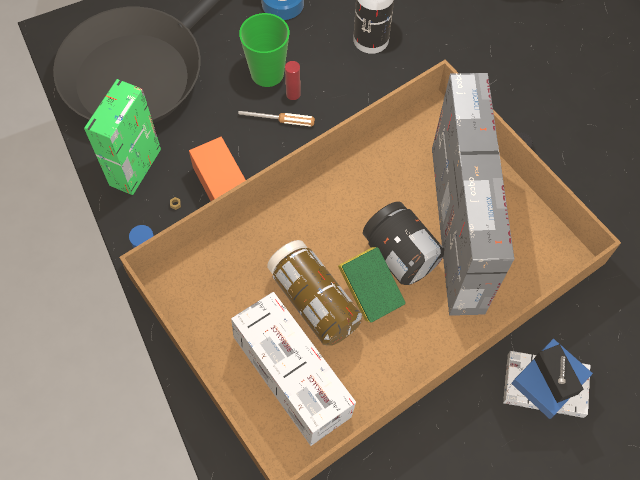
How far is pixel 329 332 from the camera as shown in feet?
3.847

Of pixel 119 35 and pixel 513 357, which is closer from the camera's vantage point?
pixel 513 357

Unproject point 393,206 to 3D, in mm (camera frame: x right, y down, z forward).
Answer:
(108, -49, 1240)

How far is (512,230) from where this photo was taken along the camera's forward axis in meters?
1.311

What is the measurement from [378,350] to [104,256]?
3.230 ft

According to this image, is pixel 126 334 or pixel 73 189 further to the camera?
pixel 73 189

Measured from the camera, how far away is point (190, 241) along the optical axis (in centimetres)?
129.3

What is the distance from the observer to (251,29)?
1.373 m

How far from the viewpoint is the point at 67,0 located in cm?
233.2

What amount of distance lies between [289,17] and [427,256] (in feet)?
1.760

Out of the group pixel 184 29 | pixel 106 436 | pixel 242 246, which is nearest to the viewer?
pixel 242 246

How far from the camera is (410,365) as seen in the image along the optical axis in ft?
3.991

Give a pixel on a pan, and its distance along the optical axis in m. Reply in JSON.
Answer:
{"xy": [130, 57], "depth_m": 1.445}

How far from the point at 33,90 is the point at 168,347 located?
1.234 metres

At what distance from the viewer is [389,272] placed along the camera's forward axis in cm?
122.3

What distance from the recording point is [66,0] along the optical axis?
91.80 inches

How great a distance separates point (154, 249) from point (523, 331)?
1.818 ft

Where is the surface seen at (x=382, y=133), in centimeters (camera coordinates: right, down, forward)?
(10.2, -17.4, 138.5)
